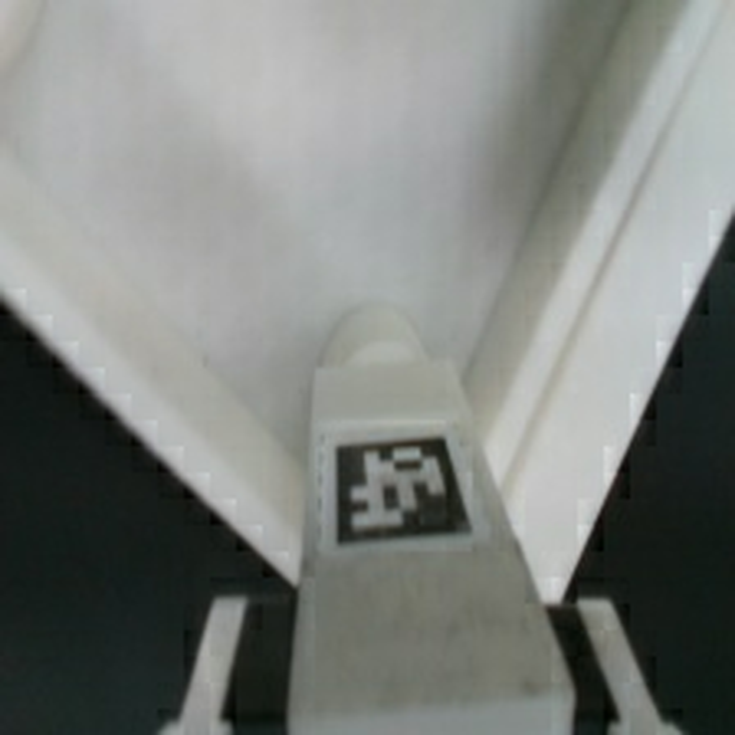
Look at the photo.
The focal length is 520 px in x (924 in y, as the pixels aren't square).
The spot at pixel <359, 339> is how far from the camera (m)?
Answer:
Around 0.136 metres.
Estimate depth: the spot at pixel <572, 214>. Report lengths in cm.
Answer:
Around 12.1 centimetres.
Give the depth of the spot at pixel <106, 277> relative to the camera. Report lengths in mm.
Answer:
Around 132 millimetres.
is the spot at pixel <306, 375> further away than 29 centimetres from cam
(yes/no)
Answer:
No.
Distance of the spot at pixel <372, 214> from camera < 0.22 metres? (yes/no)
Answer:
Yes.
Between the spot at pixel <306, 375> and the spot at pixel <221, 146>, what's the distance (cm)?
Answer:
Around 4.0 centimetres.
